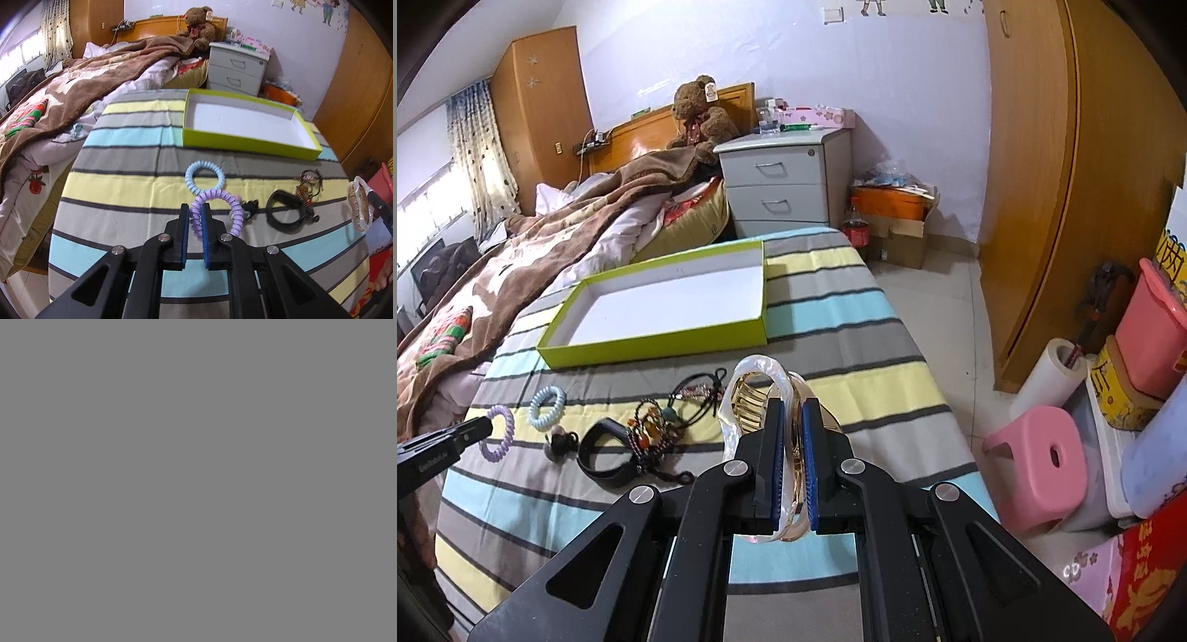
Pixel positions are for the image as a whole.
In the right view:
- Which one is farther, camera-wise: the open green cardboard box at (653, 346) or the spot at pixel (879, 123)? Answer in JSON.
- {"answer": "spot at pixel (879, 123)"}
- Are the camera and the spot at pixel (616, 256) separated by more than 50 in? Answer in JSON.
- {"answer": false}
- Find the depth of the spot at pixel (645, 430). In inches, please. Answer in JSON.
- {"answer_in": 7.7}
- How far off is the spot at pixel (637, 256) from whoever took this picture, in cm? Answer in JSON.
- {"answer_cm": 79.7}
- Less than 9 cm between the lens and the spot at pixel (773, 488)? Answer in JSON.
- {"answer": true}
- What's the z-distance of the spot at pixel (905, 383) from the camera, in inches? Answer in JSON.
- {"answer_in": 8.8}
